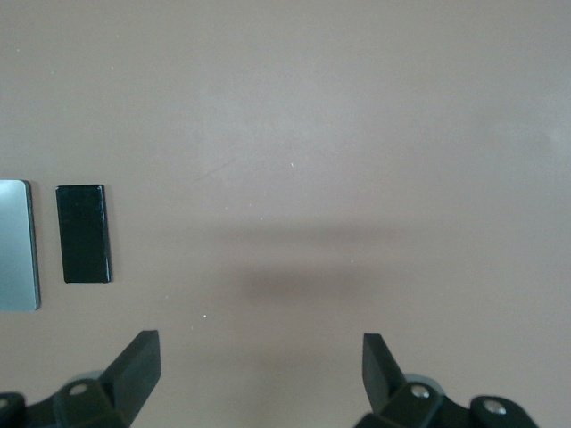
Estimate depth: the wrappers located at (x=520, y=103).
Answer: I can't tell, because I don't see any wrappers.
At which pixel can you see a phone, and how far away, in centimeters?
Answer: (x=84, y=234), 54.1cm
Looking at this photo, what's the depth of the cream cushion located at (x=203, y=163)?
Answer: This image doesn't seem to have a cream cushion in it.
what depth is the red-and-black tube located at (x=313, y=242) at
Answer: There isn't a red-and-black tube in this view.
